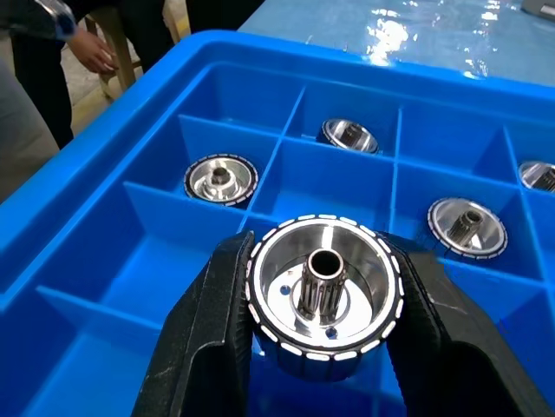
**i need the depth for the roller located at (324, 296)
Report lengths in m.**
0.074 meters

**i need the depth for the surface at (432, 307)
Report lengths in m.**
0.066 meters

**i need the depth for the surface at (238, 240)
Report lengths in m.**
0.091 meters

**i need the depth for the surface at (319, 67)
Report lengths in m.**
0.175 meters

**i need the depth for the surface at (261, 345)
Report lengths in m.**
0.076 meters

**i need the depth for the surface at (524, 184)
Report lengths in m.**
0.159 meters

